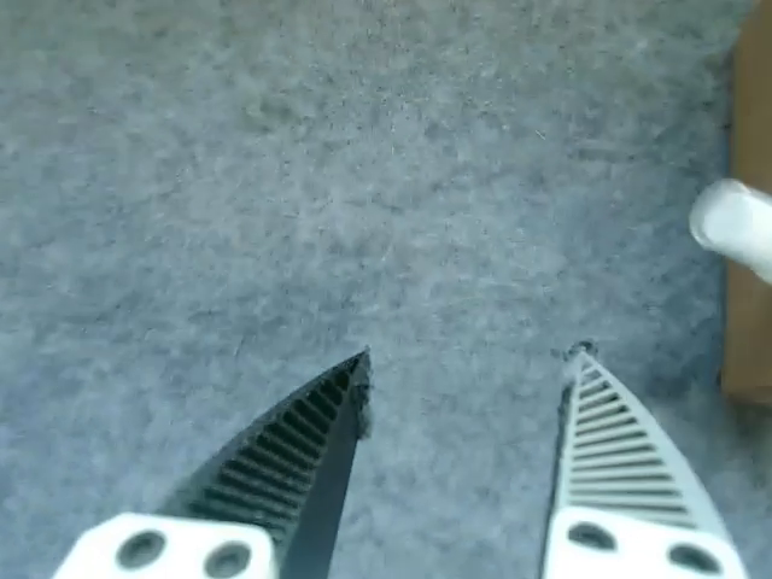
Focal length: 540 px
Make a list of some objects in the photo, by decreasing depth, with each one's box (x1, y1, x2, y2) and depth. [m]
brown cardboard box: [721, 0, 772, 404], 0.176 m
white cylindrical object: [690, 180, 772, 283], 0.142 m

